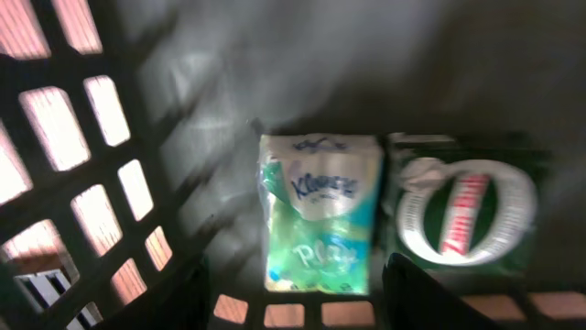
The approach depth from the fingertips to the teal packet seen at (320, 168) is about 4 centimetres.
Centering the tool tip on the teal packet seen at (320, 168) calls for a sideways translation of 1 centimetre right.
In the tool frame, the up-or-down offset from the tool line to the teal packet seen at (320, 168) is 2 centimetres up.
